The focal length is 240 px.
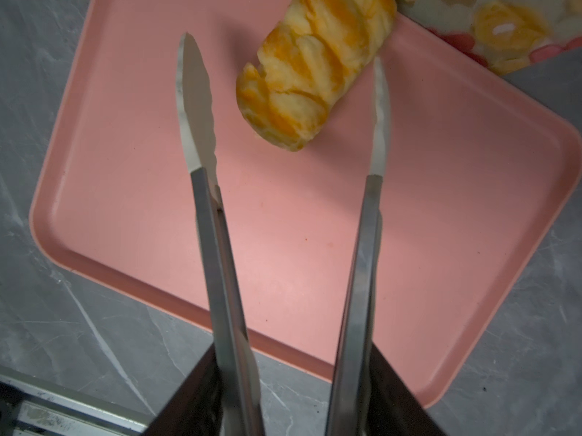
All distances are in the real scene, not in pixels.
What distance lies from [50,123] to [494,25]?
31.8cm

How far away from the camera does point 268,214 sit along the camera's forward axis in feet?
0.672

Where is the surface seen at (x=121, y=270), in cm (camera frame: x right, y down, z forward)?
(-14.5, 4.2, 21.2)

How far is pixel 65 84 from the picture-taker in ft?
0.599

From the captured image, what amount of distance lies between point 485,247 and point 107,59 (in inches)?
13.29

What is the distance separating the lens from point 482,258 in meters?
0.219

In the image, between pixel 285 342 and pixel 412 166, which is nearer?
pixel 412 166

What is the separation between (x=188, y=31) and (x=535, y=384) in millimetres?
439

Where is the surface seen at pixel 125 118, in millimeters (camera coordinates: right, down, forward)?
(-127, -72, 186)

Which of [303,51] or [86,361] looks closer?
[303,51]

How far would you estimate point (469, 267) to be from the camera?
0.220 m

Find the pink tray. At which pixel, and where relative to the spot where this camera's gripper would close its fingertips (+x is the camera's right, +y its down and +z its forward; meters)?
(266, 245), offset (-0.020, -0.026, 0.114)

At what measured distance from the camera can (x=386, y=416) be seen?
0.073 meters

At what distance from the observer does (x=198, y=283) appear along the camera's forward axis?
0.216m

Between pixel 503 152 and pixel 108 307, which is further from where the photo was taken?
pixel 108 307

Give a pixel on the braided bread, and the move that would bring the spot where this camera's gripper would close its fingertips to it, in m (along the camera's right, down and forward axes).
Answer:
(315, 72), offset (0.016, -0.131, 0.050)

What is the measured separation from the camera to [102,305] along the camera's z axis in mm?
220

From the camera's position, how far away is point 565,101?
197 millimetres

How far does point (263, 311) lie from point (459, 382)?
8.20 inches
